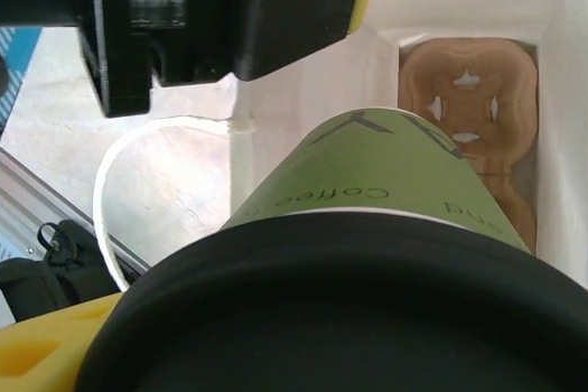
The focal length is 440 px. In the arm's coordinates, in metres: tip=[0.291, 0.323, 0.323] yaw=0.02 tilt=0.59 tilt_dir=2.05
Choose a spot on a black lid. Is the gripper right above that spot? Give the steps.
Black lid: pixel (351, 324)
Where the gripper would land: (352, 310)
Offset right in the picture ≈ 0.010 m
Offset up in the picture ≈ 0.011 m (measured parallel to the ground, though from here the point appears below the landing spot)
Picture right, in the arm's axes = (cos(yaw), sin(yaw)) = (cos(0.02), sin(0.02)) = (1.000, 0.020)
Picture up, in the arm's axes = (-sin(yaw), cos(yaw)) = (-0.020, 1.000)
Move = offset right × picture right + offset up × picture up = 0.010 × (1.000, 0.020) + 0.011 × (-0.020, 1.000) = (0.010, 0.011) m
Target = tip + move = (0.291, 0.323) + (0.010, 0.011) = (0.301, 0.334) m
Distance to move = √(0.010² + 0.011²) = 0.015 m
Lined up (within 0.02 m)? 0.015 < 0.02, so yes
